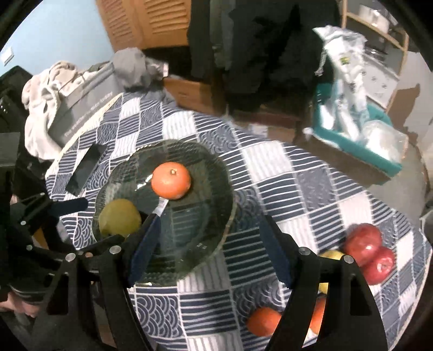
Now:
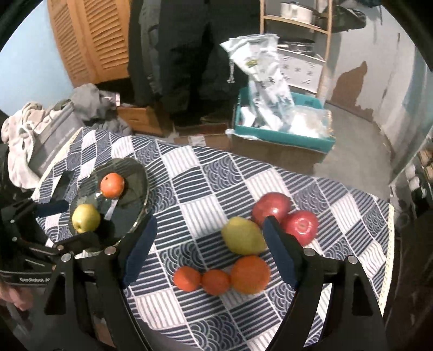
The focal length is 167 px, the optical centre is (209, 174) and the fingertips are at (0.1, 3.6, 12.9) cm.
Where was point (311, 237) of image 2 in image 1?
[385, 277]
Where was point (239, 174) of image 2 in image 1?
[333, 192]
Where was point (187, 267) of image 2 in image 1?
[263, 306]
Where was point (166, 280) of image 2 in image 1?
[234, 321]
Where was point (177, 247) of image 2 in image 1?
[256, 283]
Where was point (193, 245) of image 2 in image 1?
[275, 279]
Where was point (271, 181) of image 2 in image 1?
[361, 207]
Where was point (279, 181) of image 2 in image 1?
[367, 209]
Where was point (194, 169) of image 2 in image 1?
[286, 176]
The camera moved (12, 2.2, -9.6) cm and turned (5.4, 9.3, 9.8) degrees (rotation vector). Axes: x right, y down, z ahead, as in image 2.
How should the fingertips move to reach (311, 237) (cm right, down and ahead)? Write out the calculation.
In image 1: (385, 277)
Lens distortion: too large to triangulate
Depth ≈ 23.7 cm
Right of the camera ≈ 17.9 cm
Down from the camera ≈ 11.0 cm
From the fingertips = (right, down, depth) - fingertips = (17.9, 11.0, 23.7) - (0.1, 3.6, 12.9) = (17.8, 7.4, 10.8) cm
Between the fingers? no
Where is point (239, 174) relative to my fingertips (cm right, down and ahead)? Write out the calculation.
In image 1: (333, 192)
Lens distortion: too large to triangulate
Depth ≈ 36.2 cm
Right of the camera = (x - centre x) * depth / focal length = (239 - 209) * 36.2 / 167 = 6.5 cm
Down from the camera = (y - centre y) * depth / focal length = (174 - 174) * 36.2 / 167 = 0.0 cm
From the fingertips = (right, down, depth) - fingertips = (6.5, 0.0, 36.2) - (0.1, 3.6, 12.9) = (6.4, -3.6, 23.3) cm
Between the fingers? no
